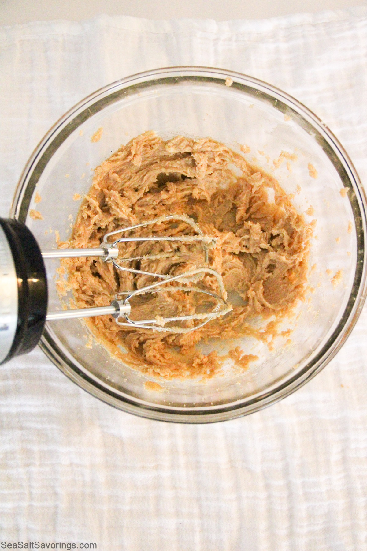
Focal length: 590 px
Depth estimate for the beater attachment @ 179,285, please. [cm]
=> about 45.1 cm
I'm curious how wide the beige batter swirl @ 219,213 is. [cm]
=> about 17.6 cm
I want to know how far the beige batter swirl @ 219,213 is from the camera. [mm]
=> about 464 mm
